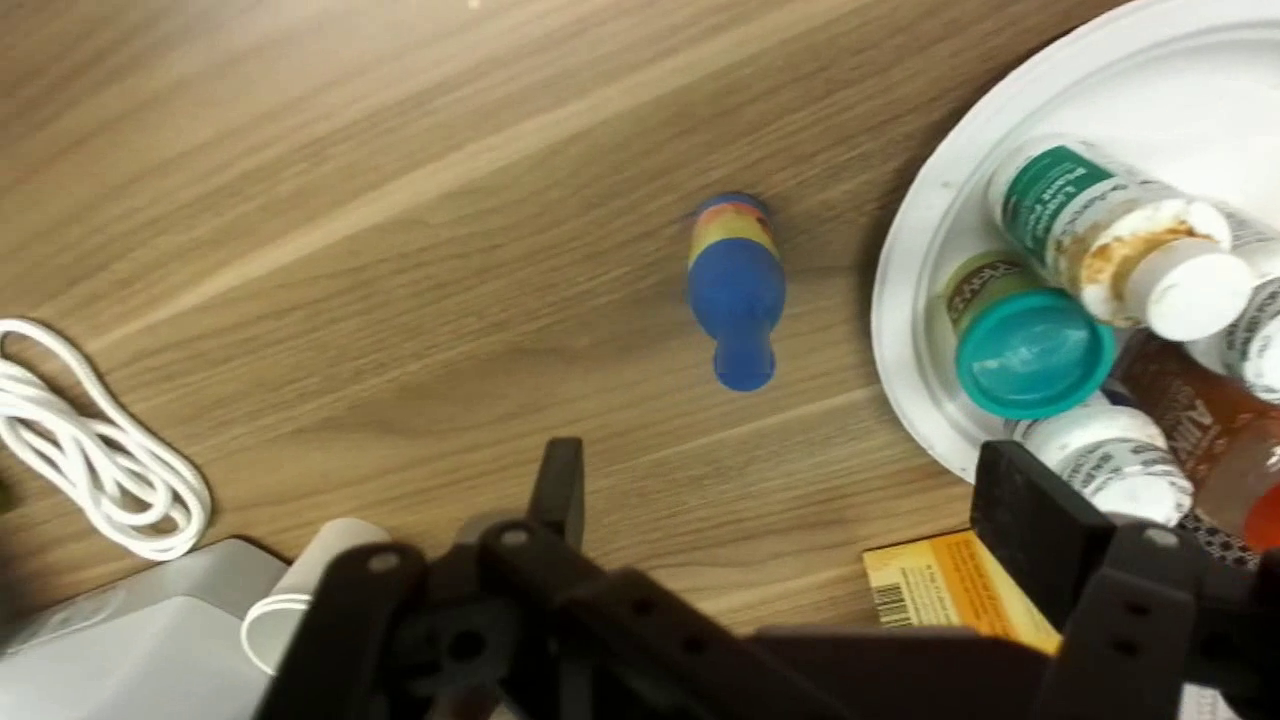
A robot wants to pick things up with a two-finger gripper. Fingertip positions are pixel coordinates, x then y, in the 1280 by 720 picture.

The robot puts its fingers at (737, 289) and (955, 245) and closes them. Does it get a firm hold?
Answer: No

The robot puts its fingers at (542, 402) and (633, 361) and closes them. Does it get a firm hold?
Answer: No

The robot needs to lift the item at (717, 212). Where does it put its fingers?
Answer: [[643, 353], [835, 271]]

